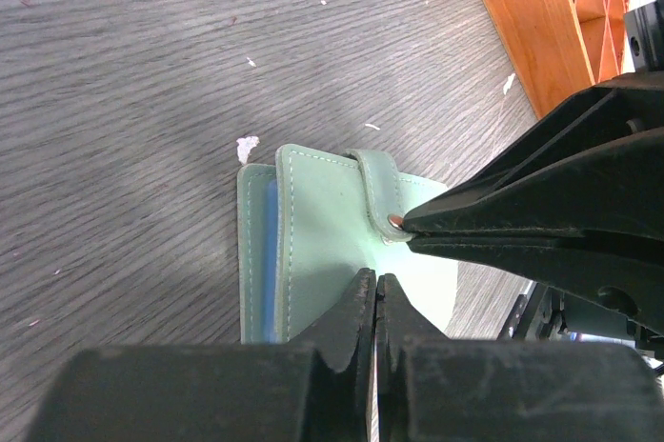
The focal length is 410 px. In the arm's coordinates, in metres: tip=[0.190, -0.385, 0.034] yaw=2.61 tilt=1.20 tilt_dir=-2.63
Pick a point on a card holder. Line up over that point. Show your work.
Card holder: at (329, 237)
Going straight down, the gripper lands at: (374, 280)
Offset right in the picture: about -0.020 m
Offset up in the picture: about 0.015 m
Picture right, in the arm's axes = (cos(yaw), sin(yaw)) = (cos(2.61), sin(2.61)) = (-0.862, 0.507)
Picture up, in the arm's axes = (-sin(yaw), cos(yaw)) = (-0.507, -0.862)
Move = offset right * picture right + offset up * picture up = -0.020 * (-0.862, 0.507) + 0.015 * (-0.507, -0.862) = (0.010, -0.023) m
New position = tip + move = (0.190, -0.385) + (0.010, -0.023) = (0.200, -0.408) m
Distance to move = sqrt(0.010^2 + (-0.023)^2) = 0.025 m
Lined up already (within 0.02 m)? 0.025 >= 0.02, so no
